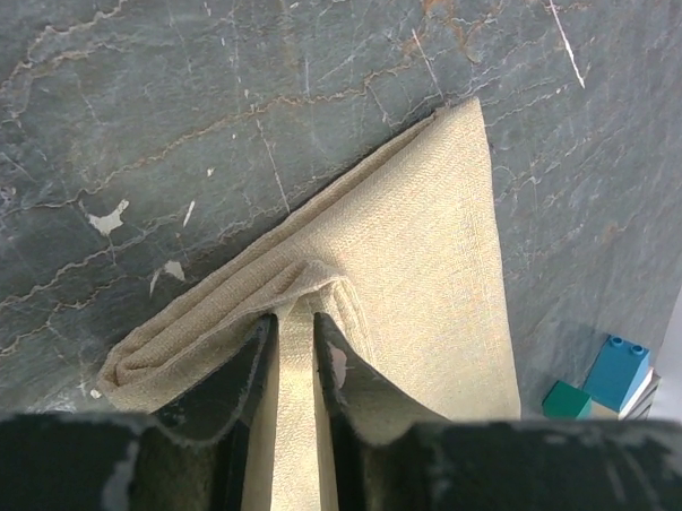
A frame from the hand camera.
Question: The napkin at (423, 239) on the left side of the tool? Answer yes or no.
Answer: no

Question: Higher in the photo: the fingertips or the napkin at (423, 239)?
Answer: the napkin at (423, 239)

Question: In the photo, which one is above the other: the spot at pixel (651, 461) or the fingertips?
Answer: the fingertips

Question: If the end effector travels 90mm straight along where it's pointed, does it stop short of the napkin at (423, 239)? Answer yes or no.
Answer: no

